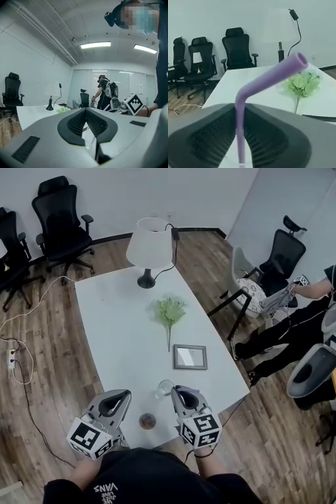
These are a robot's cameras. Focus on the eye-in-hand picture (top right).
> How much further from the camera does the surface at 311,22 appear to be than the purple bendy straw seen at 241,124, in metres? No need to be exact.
1.8
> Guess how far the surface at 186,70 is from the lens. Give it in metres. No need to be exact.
2.3
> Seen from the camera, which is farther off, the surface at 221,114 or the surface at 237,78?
surface at 237,78
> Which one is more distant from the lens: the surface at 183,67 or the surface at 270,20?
surface at 183,67
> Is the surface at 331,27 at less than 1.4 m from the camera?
No
